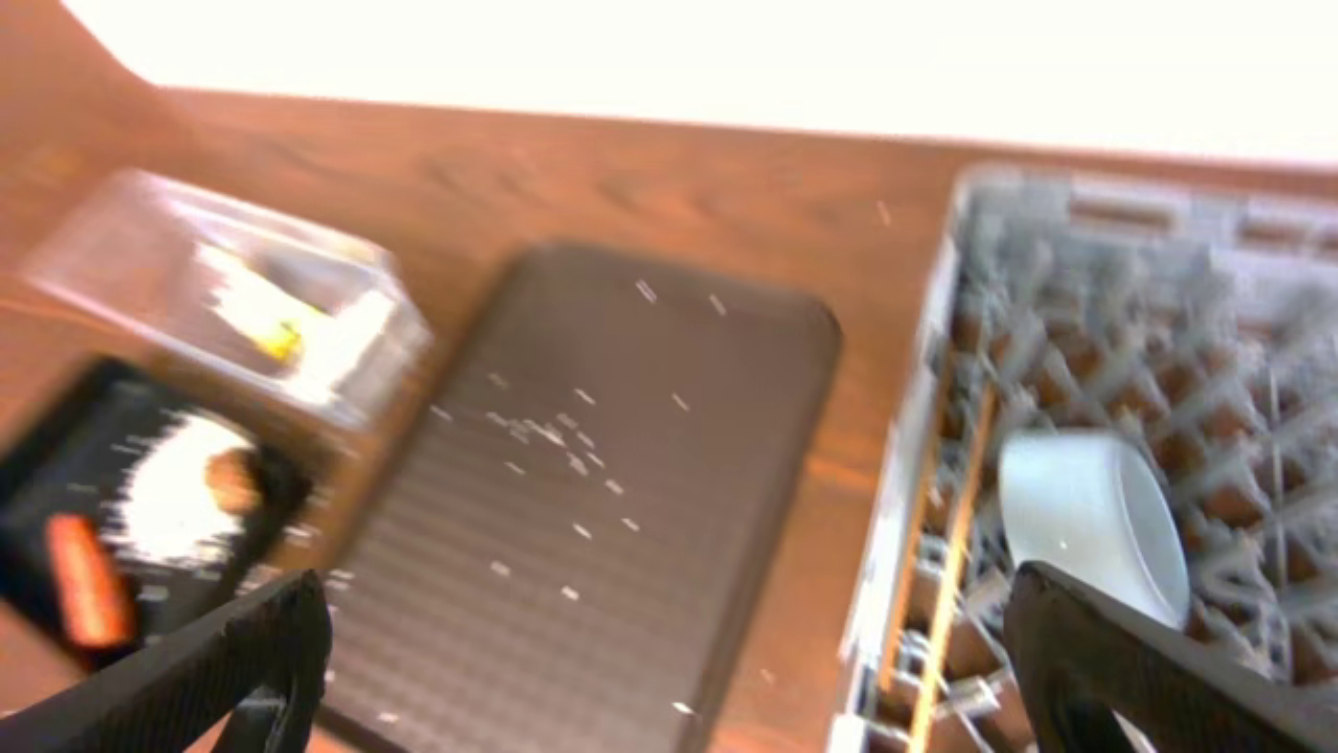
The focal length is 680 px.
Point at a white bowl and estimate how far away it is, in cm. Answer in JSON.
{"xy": [1090, 523], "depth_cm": 31.5}
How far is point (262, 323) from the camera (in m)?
0.615
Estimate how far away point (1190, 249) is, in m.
0.438
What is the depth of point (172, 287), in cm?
66.5
